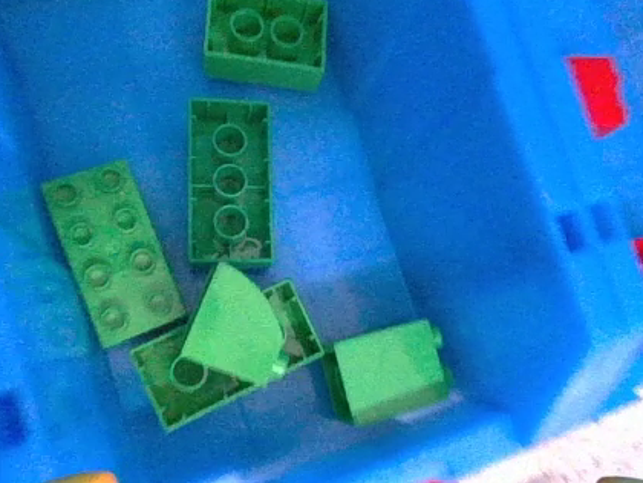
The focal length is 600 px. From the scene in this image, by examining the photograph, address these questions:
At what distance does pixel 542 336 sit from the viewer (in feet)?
0.556

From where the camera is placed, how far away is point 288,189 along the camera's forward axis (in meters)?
0.256

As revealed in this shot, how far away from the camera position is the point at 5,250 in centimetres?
14.4

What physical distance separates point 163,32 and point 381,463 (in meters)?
0.192

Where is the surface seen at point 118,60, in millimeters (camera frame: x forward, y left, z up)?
(252, 82, 73)

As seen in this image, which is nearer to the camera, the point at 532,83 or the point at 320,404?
the point at 532,83

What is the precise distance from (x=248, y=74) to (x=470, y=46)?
109 millimetres

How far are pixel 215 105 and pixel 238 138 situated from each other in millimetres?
15

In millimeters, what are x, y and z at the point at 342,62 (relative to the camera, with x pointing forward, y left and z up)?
(259, -9, 75)

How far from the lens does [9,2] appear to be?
0.790 ft

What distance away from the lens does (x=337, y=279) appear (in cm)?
25.2

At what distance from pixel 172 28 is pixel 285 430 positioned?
172 millimetres

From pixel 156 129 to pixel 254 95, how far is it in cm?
4.4

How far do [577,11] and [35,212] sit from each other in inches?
10.43

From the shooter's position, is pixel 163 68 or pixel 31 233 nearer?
pixel 31 233

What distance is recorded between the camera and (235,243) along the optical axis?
229 millimetres

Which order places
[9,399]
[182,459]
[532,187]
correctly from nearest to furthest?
[9,399]
[532,187]
[182,459]

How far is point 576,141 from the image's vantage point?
0.529ft

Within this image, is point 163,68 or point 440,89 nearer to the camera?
point 440,89

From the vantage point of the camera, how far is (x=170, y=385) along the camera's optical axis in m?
0.215

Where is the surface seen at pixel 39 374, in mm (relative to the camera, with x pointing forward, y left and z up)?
(136, 65, -30)

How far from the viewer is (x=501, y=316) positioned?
7.45 inches

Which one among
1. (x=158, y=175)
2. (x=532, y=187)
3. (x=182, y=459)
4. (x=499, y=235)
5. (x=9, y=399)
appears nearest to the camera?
(x=9, y=399)
